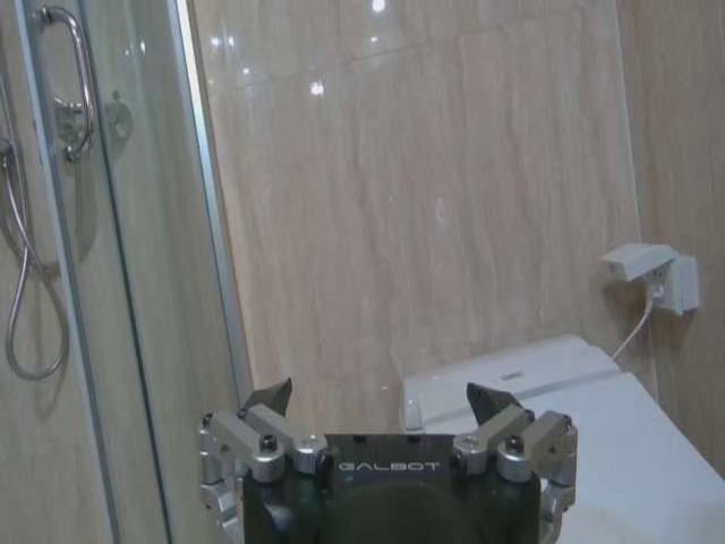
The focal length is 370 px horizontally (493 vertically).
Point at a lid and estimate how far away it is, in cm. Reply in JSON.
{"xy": [535, 368], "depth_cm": 74.2}
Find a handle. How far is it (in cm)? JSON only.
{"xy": [76, 147], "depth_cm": 54.4}
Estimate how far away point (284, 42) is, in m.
0.96
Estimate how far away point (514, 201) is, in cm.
97.3
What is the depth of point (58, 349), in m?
0.98
